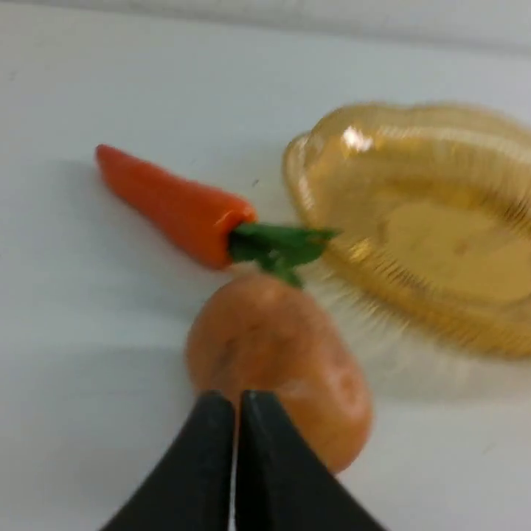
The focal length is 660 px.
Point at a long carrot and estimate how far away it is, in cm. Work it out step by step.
Location: (206, 218)
Edge pixels: (191, 256), (217, 188)
Size in the image = sqrt((217 - 191)**2 + (256 - 188)**2) = 73 px
Actual size ~ 4.0 cm
Distance = focal length * actual size / size in the image = 660 * 4.0 / 73 = 36.2 cm
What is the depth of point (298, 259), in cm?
34.2
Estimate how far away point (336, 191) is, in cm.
42.0
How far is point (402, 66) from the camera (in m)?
0.624
